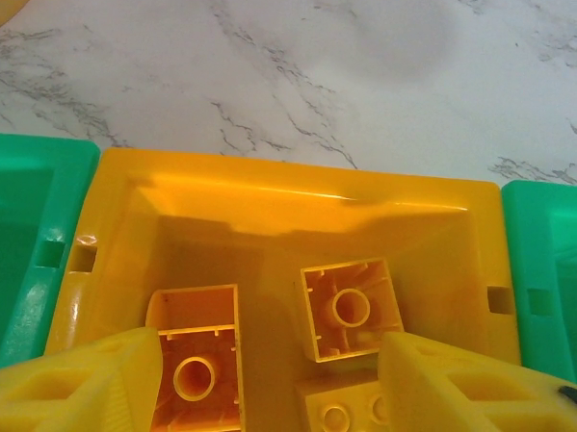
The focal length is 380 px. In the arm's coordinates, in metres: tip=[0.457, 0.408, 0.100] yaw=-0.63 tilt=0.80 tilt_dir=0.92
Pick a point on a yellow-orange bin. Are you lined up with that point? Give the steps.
Yellow-orange bin: pixel (279, 177)
Where the gripper would land if lowered straight down: (267, 351)
Offset right in the picture ≈ 0.002 m
Offset up in the picture ≈ 0.048 m
Picture right, in the arm's axes = (cos(yaw), sin(yaw)) = (cos(-0.63), sin(-0.63)) = (0.808, -0.589)
Picture up, in the arm's axes = (-sin(yaw), cos(yaw)) = (0.589, 0.808)
Move = offset right * picture right + offset up * picture up = 0.002 * (0.808, -0.589) + 0.048 * (0.589, 0.808) = (0.030, 0.038) m
New position = tip + move = (0.457, 0.408) + (0.030, 0.038) = (0.487, 0.446) m
Distance to move = sqrt(0.030^2 + 0.038^2) = 0.048 m
Lined up (within 0.02 m)? 0.048 >= 0.02, so no
